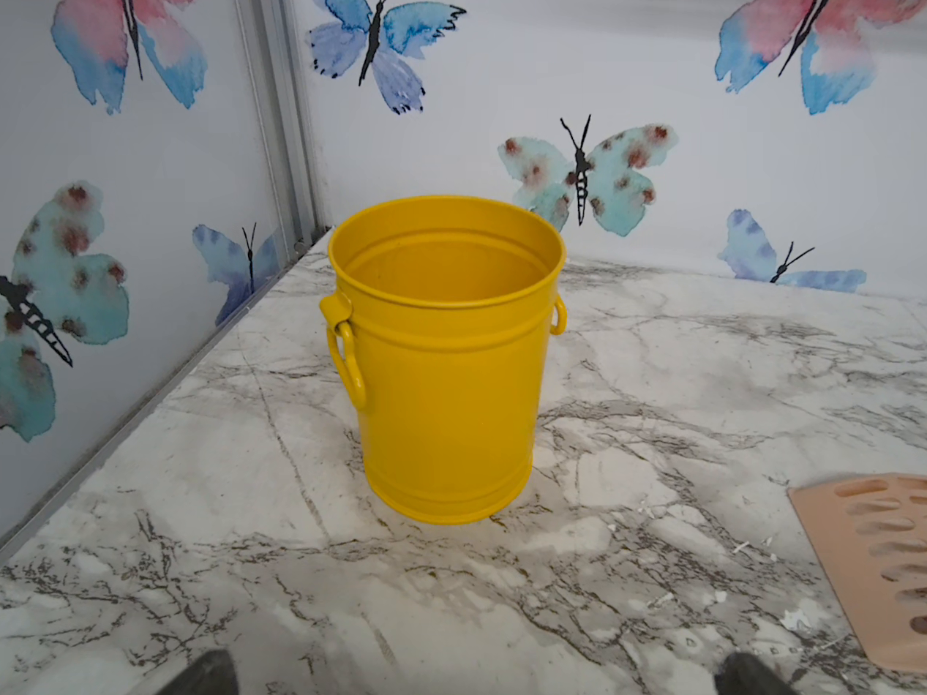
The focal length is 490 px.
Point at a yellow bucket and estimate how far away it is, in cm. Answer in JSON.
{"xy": [439, 312], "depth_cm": 16.9}
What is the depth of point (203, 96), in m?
0.382
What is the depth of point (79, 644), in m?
0.193
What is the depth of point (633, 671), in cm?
19.3
